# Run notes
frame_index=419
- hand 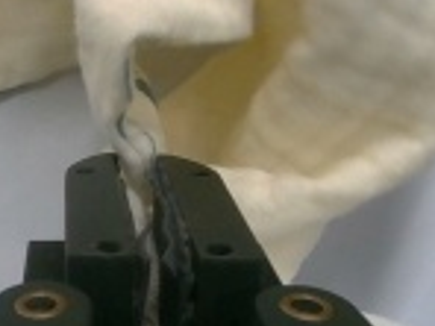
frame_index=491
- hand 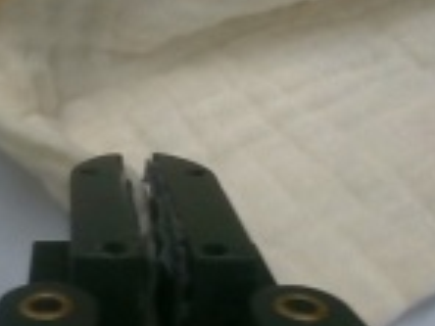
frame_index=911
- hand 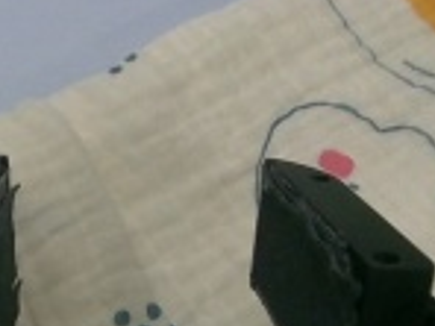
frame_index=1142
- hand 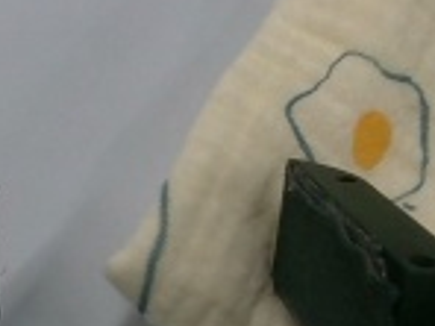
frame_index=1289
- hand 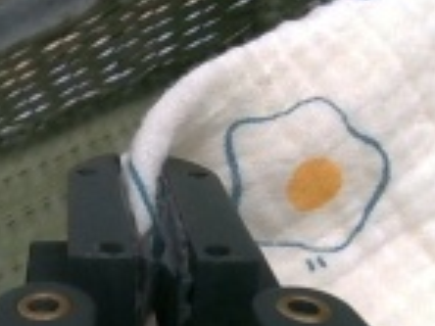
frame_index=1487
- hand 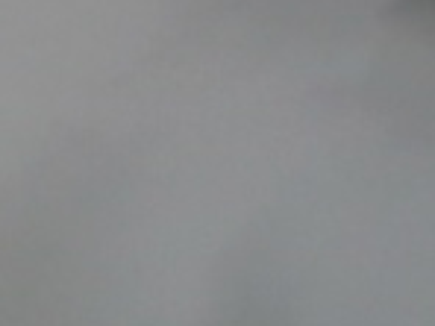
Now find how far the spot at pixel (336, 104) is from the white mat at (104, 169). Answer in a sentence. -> I'd say 0.082 m.
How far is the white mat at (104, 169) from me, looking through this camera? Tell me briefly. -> 0.196 m, roughly.
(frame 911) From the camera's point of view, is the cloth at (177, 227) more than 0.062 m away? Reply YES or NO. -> YES
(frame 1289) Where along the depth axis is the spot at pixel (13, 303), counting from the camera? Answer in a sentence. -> I'd estimate 0.072 m.
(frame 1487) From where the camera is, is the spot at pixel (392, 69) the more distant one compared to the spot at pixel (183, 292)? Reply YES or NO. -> YES
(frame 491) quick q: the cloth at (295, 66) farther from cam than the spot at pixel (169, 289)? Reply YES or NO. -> YES
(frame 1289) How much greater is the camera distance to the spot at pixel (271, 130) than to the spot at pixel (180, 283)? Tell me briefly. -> Roughly 0.051 m.
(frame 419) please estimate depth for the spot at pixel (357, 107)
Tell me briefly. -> Close to 0.127 m.
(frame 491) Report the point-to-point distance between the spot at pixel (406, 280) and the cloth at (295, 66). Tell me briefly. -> Just about 0.062 m.
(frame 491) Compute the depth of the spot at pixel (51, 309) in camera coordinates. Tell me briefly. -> Somewhere near 0.074 m.
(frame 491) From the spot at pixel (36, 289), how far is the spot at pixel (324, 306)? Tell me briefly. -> ~0.035 m
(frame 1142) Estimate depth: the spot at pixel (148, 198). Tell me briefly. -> Looks like 0.131 m.
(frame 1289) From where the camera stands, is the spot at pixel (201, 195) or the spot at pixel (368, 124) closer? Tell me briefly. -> The spot at pixel (201, 195), by the look of it.
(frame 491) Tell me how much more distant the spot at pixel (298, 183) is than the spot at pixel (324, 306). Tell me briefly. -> Looks like 0.075 m.
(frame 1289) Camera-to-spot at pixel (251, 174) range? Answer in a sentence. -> That's 0.137 m.
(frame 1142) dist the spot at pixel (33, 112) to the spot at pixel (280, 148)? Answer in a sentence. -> It's about 0.059 m.
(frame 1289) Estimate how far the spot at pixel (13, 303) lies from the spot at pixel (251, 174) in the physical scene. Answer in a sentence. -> It's about 0.073 m.
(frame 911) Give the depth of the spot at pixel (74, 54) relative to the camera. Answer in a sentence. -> It's about 0.179 m away.
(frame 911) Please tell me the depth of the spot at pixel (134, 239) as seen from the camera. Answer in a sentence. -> It's roughly 0.126 m from the lens.
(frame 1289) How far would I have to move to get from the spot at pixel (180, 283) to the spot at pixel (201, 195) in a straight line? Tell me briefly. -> 0.019 m
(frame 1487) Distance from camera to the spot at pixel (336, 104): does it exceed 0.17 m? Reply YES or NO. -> YES
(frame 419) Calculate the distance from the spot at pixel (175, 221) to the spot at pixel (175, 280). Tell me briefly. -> roughly 0.009 m
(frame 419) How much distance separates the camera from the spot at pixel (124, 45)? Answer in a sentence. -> I'd estimate 0.115 m.
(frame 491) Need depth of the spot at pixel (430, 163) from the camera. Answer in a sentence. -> Its depth is about 0.173 m.
